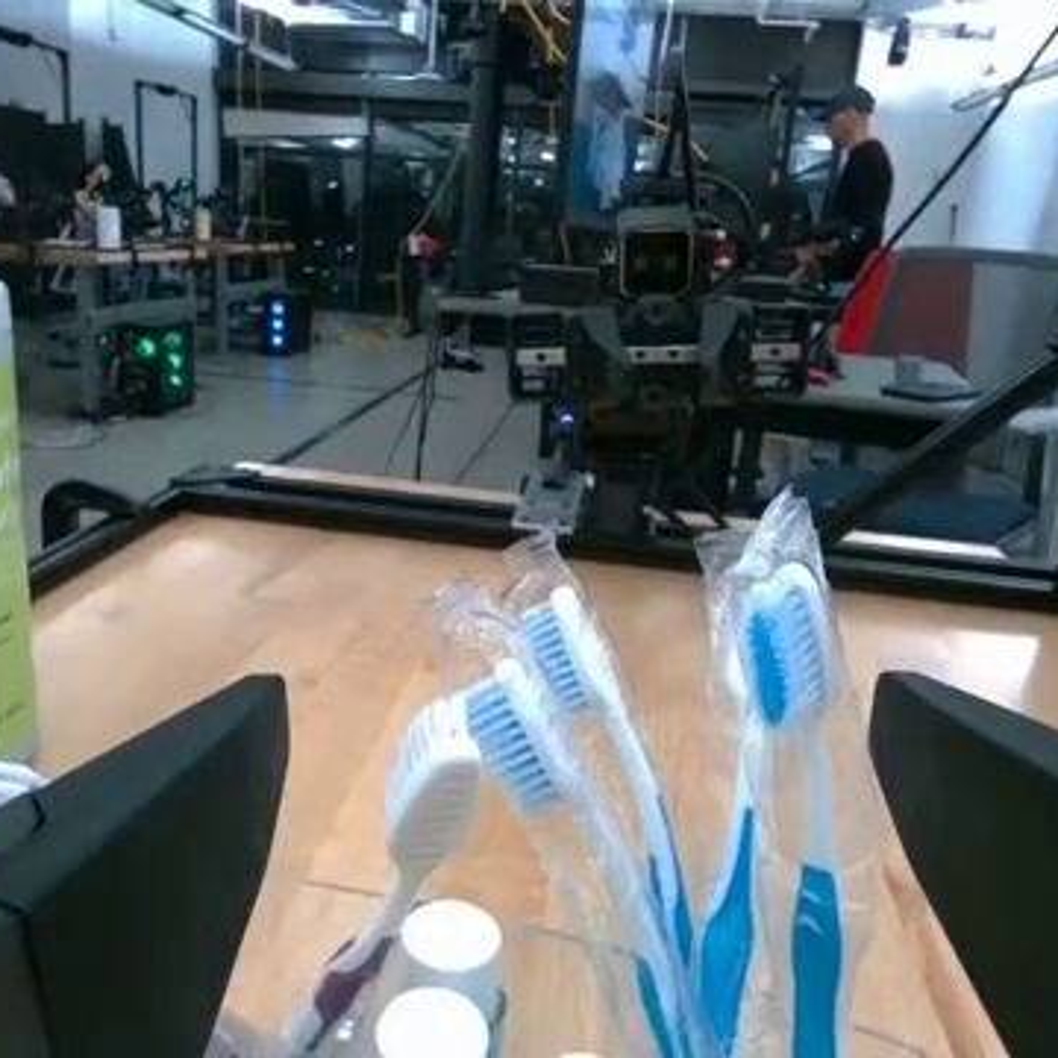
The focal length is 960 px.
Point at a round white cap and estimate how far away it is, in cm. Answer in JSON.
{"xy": [451, 930], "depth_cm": 21.3}
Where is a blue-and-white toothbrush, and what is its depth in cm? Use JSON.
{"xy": [794, 671], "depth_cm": 16.6}
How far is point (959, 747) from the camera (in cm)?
8.9
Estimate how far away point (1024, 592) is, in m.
0.725
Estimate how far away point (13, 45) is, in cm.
487.3
